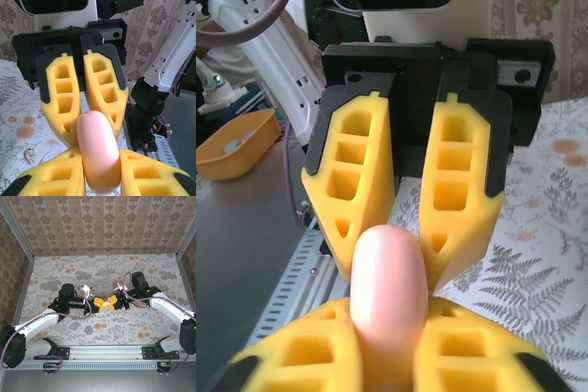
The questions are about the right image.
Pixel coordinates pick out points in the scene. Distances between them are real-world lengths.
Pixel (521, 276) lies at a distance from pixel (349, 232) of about 11.7 inches.
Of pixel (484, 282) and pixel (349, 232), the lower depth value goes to pixel (349, 232).
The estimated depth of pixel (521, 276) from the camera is 13.5 inches.
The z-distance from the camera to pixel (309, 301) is 15.8 inches.
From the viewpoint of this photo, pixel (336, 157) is 4.3 inches away.
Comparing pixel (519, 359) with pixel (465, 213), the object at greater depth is pixel (465, 213).
